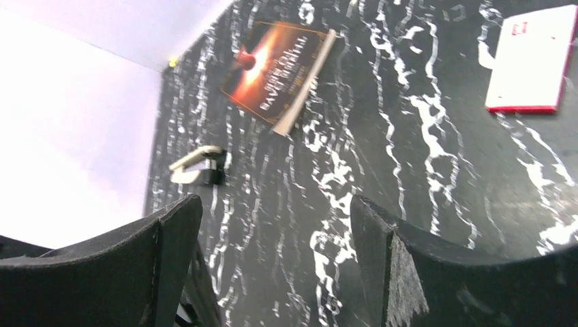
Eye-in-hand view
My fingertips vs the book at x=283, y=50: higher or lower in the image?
lower
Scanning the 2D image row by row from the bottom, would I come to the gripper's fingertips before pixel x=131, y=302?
no
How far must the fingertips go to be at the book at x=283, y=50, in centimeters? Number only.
32.9
